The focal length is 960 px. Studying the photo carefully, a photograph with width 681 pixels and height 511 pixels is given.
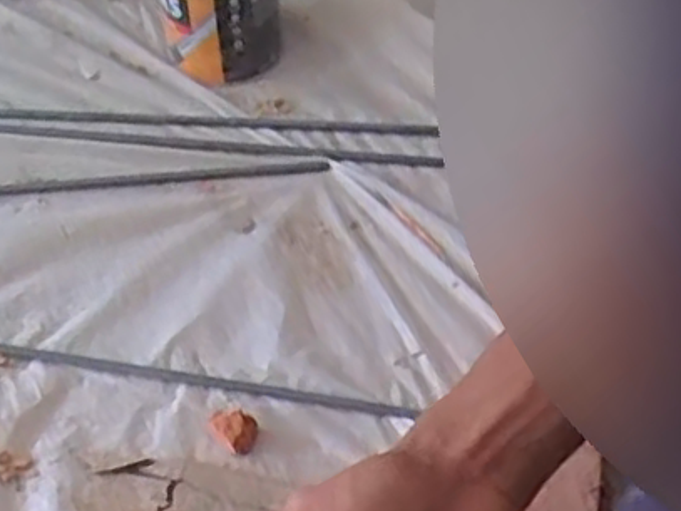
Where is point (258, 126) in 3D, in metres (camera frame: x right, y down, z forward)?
(-0.066, -0.103, 0.766)

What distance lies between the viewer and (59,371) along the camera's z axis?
23.80 inches

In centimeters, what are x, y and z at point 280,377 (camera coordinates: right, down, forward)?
(-3.8, 7.6, 59.6)

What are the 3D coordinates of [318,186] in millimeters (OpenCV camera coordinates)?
(-17, -51, 716)

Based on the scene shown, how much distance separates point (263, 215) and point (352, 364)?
0.147 meters

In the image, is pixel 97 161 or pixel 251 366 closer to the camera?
pixel 251 366

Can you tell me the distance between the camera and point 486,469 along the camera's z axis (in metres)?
0.387

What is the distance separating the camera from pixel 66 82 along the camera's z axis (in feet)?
2.633

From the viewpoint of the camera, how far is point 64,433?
57.6 centimetres

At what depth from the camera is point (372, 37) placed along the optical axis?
81.8 cm

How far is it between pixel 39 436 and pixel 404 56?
0.427 meters

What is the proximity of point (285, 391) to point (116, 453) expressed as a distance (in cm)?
10.8

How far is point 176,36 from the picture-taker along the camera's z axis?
0.787 meters

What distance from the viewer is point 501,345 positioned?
41.4cm

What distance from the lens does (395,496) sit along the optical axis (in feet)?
1.214

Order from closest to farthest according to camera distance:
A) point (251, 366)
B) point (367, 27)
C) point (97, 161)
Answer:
point (251, 366) → point (97, 161) → point (367, 27)

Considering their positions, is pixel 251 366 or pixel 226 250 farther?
pixel 226 250

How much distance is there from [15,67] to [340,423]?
0.458 meters

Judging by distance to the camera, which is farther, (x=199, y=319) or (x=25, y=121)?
(x=25, y=121)

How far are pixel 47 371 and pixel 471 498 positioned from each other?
32.7 cm

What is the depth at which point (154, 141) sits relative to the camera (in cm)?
75.0

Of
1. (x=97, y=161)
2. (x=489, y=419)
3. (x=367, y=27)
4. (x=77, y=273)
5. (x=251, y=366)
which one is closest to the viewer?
(x=489, y=419)

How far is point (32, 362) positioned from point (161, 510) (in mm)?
141
